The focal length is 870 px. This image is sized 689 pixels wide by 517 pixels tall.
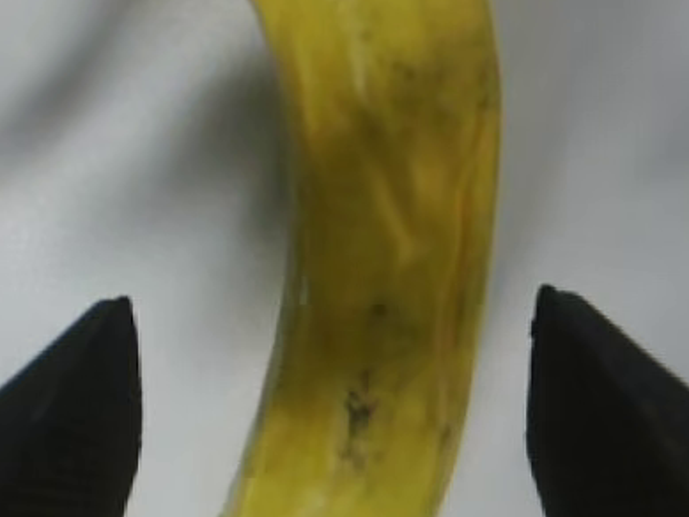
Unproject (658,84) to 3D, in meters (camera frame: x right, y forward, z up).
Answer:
(0.060, 0.165, 0.033)

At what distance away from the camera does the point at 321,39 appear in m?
0.117

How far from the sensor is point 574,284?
174 millimetres

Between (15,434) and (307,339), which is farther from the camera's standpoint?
(307,339)

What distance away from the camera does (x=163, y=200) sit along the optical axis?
0.545 feet

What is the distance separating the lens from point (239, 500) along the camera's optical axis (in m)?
0.141

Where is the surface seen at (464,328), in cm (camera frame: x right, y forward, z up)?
(1.8, 13.2, -1.0)

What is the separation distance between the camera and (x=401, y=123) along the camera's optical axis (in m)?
0.119

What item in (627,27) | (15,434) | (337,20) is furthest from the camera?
(627,27)

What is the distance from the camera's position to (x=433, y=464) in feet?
0.444

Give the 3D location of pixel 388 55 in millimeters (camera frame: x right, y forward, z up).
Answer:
(6, 116, 28)

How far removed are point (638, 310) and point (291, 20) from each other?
9.8 centimetres

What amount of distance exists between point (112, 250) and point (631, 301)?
0.337 ft

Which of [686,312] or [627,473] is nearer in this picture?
[627,473]

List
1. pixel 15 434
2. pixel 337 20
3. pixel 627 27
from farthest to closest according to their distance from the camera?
pixel 627 27 → pixel 337 20 → pixel 15 434

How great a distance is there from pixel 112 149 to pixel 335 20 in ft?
0.213

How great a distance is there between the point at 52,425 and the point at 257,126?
8.7cm

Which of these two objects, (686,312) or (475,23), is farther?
(686,312)

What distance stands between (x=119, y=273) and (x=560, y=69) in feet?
0.306

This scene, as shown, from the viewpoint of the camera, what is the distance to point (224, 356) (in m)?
0.174

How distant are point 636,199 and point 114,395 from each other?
11.0 centimetres

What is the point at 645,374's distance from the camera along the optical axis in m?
0.097

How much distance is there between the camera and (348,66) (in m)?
0.117
